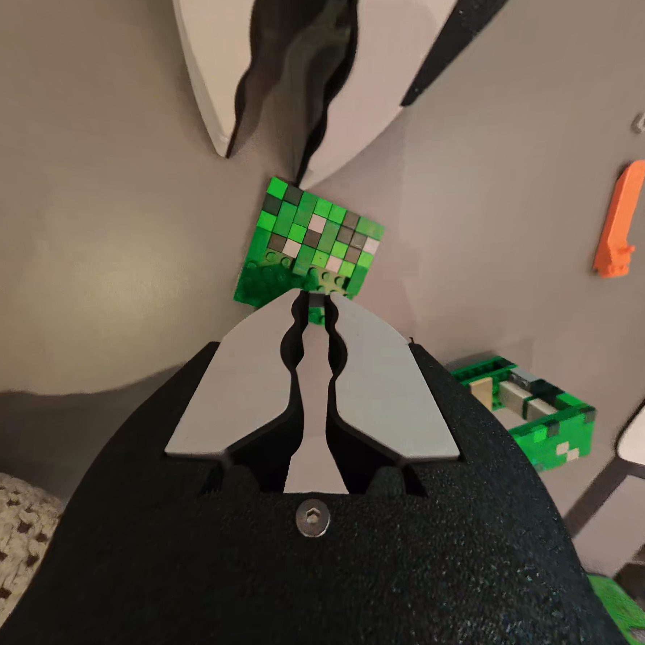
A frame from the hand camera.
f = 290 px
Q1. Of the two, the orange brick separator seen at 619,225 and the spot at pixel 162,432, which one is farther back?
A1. the orange brick separator seen at 619,225

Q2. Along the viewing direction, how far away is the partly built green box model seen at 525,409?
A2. about 189 mm

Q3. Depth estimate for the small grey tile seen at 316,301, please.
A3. about 146 mm

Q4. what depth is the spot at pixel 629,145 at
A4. about 185 mm

